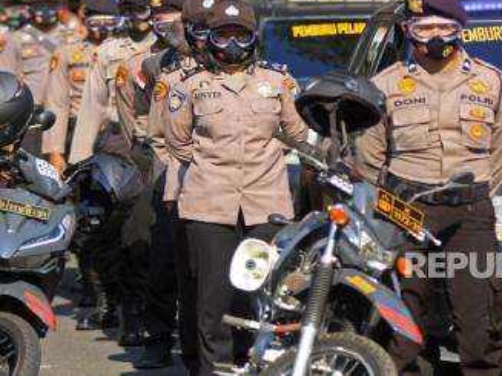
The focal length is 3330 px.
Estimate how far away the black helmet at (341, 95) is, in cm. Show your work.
Edges: (295, 103), (385, 103)
Physical size ≈ 33.0 cm
Size in the image = 385 - 295 = 90 px
Distance = focal length * physical size / size in the image = 3330 * 33.0 / 90 = 1221.0 cm
